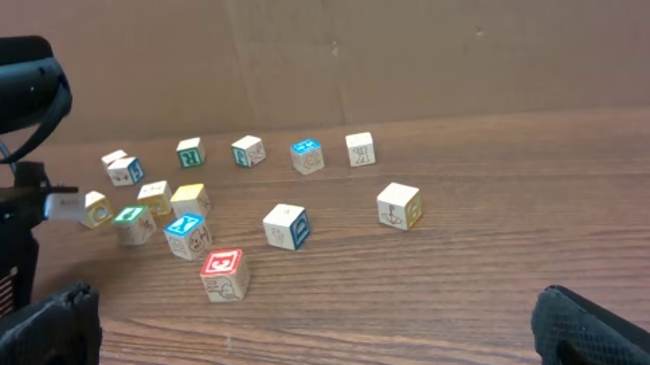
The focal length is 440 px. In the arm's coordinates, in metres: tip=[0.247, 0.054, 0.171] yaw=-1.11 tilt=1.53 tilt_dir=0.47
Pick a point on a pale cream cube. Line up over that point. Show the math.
Pale cream cube: pixel (191, 201)
Going straight down, the gripper lands: below the image
Error right in the image ≈ -0.179 m
Error up in the image ≈ 0.323 m
Image right, in the arm's axes = (cos(yaw), sin(yaw)) = (cos(-1.11), sin(-1.11)) = (0.445, -0.896)
Image up, in the arm's axes = (-sin(yaw), cos(yaw)) = (0.896, 0.445)
Move = error right × image right + error up × image up = -0.179 × (0.445, -0.896) + 0.323 × (0.896, 0.445) = (0.210, 0.304) m
Goal = tip + move = (0.247, 0.054) + (0.210, 0.304) = (0.457, 0.358) m
Length of the move = √(0.210² + 0.304²) = 0.369 m
Lined up to begin with (within 0.02 m)? 0.369 ≥ 0.02, so no
